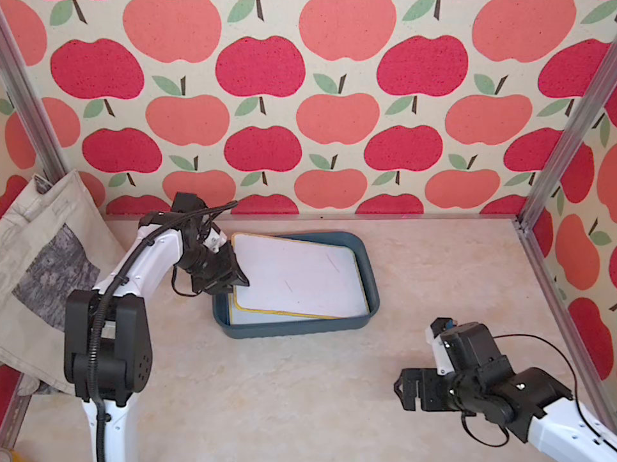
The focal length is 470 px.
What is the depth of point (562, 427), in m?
0.526
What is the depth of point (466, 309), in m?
1.052
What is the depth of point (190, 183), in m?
1.190
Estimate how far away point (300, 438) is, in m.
0.880
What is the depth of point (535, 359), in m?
0.974
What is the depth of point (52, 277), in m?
0.904
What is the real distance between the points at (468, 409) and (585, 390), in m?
0.442
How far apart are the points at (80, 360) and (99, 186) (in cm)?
73.0
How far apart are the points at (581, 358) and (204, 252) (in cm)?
84.6
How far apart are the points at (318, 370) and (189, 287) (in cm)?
31.3
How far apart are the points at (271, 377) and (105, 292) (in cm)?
46.4
